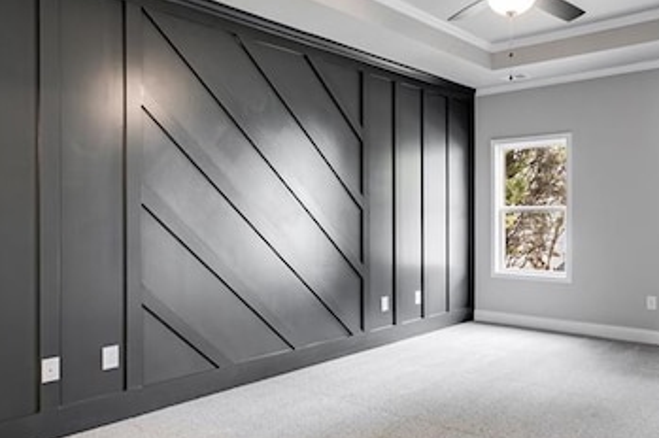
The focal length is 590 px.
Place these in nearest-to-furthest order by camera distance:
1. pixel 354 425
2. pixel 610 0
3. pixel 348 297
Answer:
pixel 354 425, pixel 610 0, pixel 348 297

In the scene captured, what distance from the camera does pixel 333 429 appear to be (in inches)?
133

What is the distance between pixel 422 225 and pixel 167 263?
2723mm

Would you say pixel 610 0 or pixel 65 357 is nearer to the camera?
pixel 65 357

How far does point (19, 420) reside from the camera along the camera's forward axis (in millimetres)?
3345

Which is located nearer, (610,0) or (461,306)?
(610,0)

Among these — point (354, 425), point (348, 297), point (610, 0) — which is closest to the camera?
point (354, 425)

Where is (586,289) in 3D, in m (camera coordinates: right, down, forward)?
(2.54, 0.70, 5.45)

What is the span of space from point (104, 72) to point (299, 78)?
1509mm

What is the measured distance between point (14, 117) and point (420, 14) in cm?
294

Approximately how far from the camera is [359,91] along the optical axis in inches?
205

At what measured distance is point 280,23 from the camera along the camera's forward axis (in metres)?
4.46

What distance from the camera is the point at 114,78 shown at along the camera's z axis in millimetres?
3721

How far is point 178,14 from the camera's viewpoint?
13.1ft

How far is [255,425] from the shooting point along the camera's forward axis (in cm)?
351

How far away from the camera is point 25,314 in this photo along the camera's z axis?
3363 millimetres

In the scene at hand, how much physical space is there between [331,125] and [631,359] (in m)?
3.17

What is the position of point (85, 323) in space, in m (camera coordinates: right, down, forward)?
(-1.33, 0.59, 3.58)

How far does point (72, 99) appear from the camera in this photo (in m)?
3.55

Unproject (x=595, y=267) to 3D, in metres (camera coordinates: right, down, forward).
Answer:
(2.61, 0.47, 5.39)

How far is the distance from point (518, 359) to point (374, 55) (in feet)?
9.57

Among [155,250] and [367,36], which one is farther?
[367,36]

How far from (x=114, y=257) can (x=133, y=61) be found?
1.18 m
